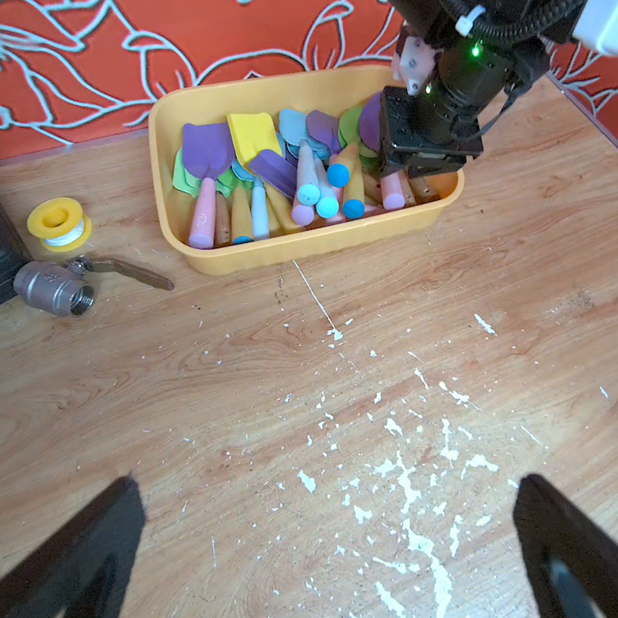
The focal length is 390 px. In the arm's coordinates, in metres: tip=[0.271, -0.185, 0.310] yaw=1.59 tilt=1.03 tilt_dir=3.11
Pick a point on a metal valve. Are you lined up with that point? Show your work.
Metal valve: at (54, 289)
Going straight down, the gripper lands at: (297, 523)
Error right in the picture ≈ -0.250 m
Error up in the picture ≈ 0.187 m
Picture right, in the arm's axes = (cos(yaw), sin(yaw)) = (cos(1.59), sin(1.59)) = (-0.019, 1.000)
Picture up, in the arm's axes = (-sin(yaw), cos(yaw)) = (-1.000, -0.019)
Move = error right × picture right + error up × picture up = -0.250 × (-0.019, 1.000) + 0.187 × (-1.000, -0.019) = (-0.182, -0.254) m
New position = tip + move = (0.271, -0.185) + (-0.182, -0.254) = (0.089, -0.439) m
Length of the move = √((-0.182)² + (-0.254)²) = 0.312 m
Lined up (within 0.02 m)? 0.312 ≥ 0.02, so no
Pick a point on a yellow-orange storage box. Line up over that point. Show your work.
Yellow-orange storage box: at (305, 244)
Going straight down, the gripper lands at: (297, 523)
Error right in the picture ≈ -0.001 m
Error up in the picture ≈ 0.249 m
Picture right, in the arm's axes = (cos(yaw), sin(yaw)) = (cos(1.59), sin(1.59)) = (-0.019, 1.000)
Picture up, in the arm's axes = (-sin(yaw), cos(yaw)) = (-1.000, -0.019)
Move = error right × picture right + error up × picture up = -0.001 × (-0.019, 1.000) + 0.249 × (-1.000, -0.019) = (-0.249, -0.006) m
New position = tip + move = (0.271, -0.185) + (-0.249, -0.006) = (0.022, -0.191) m
Length of the move = √((-0.249)² + (-0.006)²) = 0.249 m
Lined up already (within 0.02 m)? 0.249 ≥ 0.02, so no
